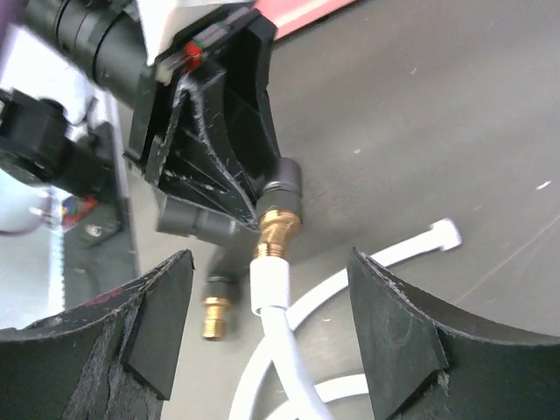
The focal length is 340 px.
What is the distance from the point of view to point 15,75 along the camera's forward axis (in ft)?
2.08

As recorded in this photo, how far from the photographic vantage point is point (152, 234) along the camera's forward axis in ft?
1.38

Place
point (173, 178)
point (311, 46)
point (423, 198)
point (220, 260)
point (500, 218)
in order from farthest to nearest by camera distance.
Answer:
point (311, 46), point (220, 260), point (423, 198), point (500, 218), point (173, 178)

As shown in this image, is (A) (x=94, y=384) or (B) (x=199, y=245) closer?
(A) (x=94, y=384)

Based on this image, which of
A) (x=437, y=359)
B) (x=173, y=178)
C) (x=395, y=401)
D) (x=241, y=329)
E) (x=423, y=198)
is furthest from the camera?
(x=241, y=329)

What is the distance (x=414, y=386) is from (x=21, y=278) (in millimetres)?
572

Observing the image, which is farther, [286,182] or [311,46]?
[311,46]

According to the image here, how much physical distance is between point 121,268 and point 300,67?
12.95 inches

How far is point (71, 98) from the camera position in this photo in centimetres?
61.1

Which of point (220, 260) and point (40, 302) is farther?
point (40, 302)

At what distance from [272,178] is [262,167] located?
0.03 metres

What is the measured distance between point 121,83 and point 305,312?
8.80 inches

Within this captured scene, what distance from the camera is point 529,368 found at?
4.6cm

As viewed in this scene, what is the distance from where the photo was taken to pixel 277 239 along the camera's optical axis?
0.671 feet

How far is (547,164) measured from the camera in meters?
0.28

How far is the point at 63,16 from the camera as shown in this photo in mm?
179

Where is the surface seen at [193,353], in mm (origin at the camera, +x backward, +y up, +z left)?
(-341, -140, 86)

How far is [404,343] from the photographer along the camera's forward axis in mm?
84

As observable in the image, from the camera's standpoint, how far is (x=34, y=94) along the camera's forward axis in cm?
67.3

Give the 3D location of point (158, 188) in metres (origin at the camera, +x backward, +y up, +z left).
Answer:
(-0.226, 0.016, 0.080)

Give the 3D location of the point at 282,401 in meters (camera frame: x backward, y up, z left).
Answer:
(-0.292, -0.162, -0.002)

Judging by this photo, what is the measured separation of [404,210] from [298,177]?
13.0 centimetres

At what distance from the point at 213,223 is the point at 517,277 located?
237 mm
